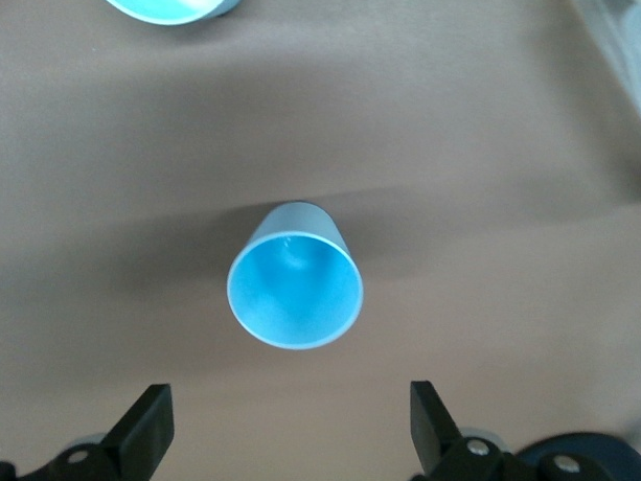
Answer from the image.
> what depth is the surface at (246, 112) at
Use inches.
10.7 inches
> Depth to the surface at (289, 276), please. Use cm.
31.3 centimeters
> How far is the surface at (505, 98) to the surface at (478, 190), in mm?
64 millimeters
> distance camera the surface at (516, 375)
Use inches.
14.4 inches
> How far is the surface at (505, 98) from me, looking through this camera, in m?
0.267 meters
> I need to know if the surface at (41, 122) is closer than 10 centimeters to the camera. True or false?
false
